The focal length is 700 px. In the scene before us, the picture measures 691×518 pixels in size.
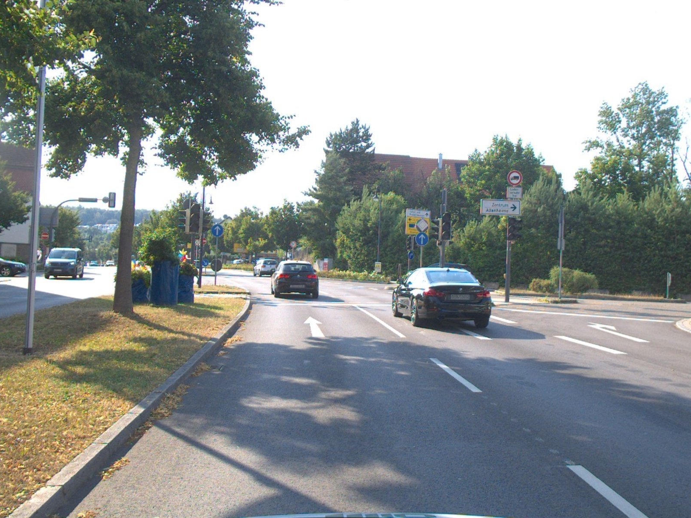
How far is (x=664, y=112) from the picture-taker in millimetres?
67274

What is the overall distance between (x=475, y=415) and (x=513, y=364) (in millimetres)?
3846

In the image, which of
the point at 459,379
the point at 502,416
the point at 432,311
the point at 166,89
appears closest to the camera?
the point at 502,416

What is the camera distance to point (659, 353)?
12.5 metres

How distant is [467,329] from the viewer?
53.8 feet

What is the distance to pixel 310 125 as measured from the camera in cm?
1582

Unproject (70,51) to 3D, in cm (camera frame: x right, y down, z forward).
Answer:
(-284, -205, 719)

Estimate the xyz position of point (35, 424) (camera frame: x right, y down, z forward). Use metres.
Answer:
(-2.58, 1.32, 5.81)

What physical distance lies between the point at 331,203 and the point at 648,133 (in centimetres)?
3085

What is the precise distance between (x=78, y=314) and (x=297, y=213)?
54.8 meters

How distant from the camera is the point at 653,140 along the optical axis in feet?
224

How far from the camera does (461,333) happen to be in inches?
598

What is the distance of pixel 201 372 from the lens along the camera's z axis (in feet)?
30.7

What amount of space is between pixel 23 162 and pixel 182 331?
63.8 meters

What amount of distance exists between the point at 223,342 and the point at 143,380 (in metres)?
4.65

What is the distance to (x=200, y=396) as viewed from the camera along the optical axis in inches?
310

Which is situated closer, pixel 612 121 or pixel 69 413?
pixel 69 413

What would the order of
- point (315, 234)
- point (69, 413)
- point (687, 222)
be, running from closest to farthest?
point (69, 413)
point (687, 222)
point (315, 234)

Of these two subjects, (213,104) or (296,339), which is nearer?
(296,339)

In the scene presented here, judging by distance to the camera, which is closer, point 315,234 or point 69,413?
point 69,413

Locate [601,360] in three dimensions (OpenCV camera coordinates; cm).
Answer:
(418, 158, 1138)

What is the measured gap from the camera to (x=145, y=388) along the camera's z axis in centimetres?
748

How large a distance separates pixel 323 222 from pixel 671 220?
34.7 meters
